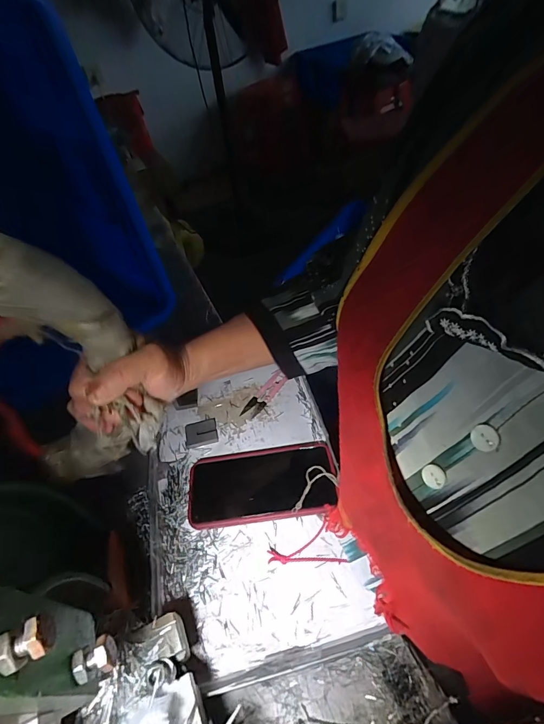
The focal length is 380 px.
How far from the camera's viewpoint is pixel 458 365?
0.631 ft

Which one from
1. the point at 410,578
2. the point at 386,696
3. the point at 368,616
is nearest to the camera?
the point at 410,578

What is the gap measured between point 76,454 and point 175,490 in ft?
0.435

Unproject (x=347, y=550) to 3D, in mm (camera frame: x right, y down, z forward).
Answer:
(63, 158, 315)

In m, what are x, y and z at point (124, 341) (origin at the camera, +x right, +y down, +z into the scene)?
(-0.107, -0.015, 0.273)

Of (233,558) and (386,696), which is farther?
(233,558)

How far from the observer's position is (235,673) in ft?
1.029

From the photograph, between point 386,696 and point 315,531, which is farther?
point 315,531

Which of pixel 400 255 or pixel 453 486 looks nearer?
pixel 453 486

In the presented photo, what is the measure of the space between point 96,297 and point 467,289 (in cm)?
22.2

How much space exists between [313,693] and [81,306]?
35.3 cm

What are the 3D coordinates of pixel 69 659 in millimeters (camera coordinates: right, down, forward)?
(-98, 144, 182)

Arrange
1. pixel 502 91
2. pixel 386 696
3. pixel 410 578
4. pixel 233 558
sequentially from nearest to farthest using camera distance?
pixel 502 91 < pixel 410 578 < pixel 386 696 < pixel 233 558

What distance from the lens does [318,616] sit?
1.107ft

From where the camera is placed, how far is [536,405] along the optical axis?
0.533 feet

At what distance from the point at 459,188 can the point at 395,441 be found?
147mm

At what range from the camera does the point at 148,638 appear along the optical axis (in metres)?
0.283

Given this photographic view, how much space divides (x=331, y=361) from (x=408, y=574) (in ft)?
0.732

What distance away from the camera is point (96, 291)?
0.812 ft

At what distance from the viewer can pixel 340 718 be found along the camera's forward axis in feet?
0.970

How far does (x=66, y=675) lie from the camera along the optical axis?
0.580 ft

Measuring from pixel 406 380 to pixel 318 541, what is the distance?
237mm

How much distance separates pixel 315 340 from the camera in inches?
15.08
